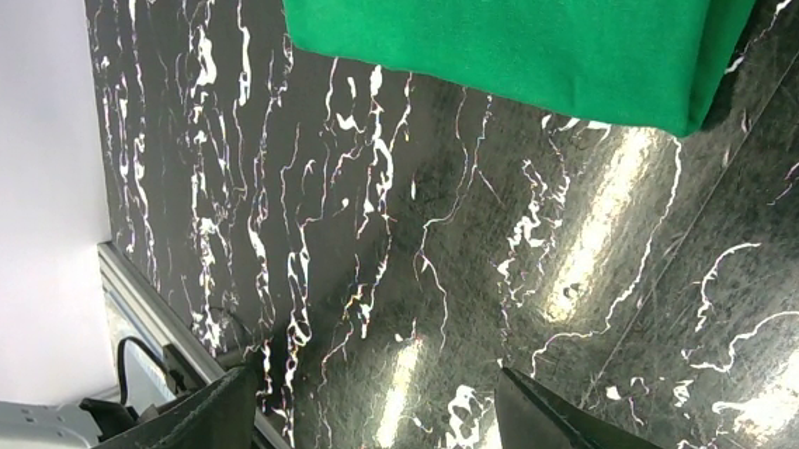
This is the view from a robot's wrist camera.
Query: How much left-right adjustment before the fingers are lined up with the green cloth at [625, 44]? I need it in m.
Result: Right 0.084m.
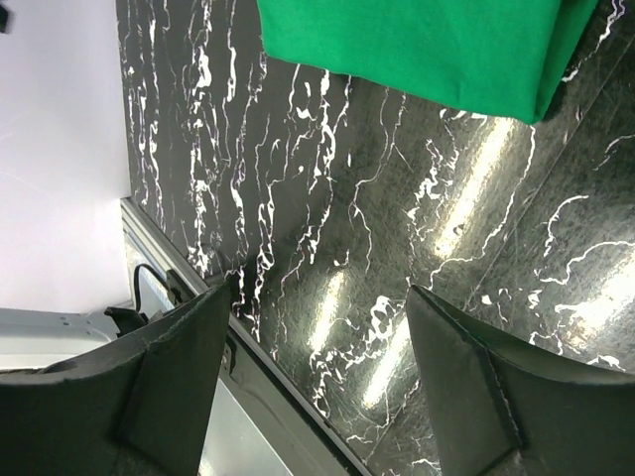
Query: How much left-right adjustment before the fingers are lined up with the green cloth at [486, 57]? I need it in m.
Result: Right 0.085m.
